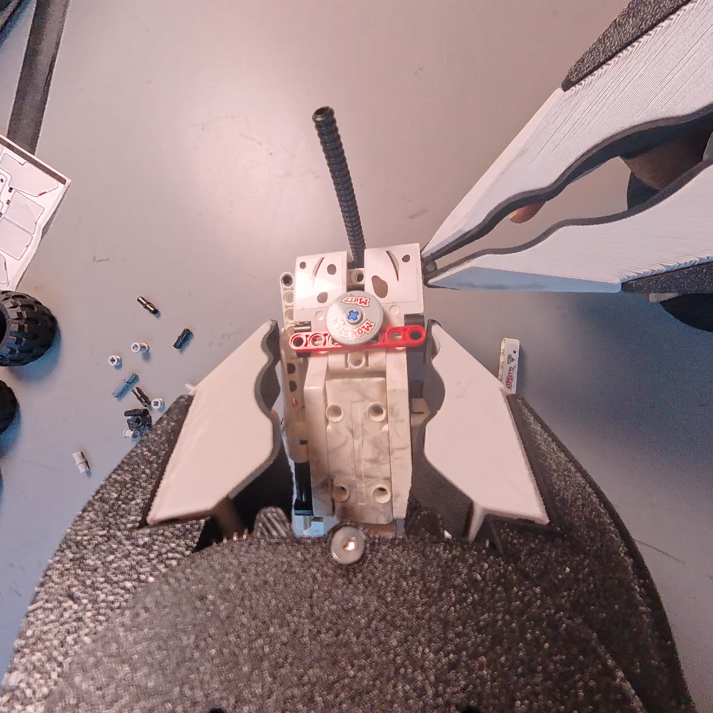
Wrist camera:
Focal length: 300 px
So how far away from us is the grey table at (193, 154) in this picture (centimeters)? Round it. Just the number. 22
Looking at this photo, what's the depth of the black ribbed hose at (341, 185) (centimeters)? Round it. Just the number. 11
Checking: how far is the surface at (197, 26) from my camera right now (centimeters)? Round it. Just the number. 22
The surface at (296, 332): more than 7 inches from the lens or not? No.
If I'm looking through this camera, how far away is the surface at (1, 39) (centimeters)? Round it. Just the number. 25
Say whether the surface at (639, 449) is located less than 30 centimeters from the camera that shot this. Yes.
